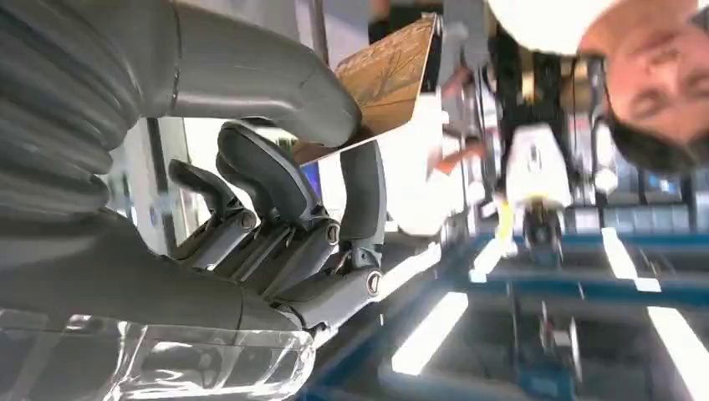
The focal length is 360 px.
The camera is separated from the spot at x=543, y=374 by 5.5 ft.
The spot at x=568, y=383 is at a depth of 5.3 ft.
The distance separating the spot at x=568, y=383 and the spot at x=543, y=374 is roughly 0.3 ft.
